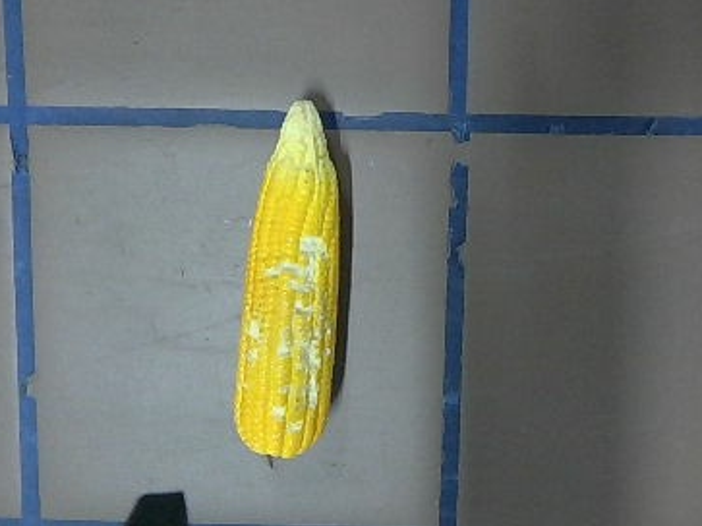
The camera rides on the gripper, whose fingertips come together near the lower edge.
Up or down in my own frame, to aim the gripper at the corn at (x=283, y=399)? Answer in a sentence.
Shift down.
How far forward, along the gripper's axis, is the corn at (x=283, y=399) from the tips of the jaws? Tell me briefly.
Approx. 0.286 meters.
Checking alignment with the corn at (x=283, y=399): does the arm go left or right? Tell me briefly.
left
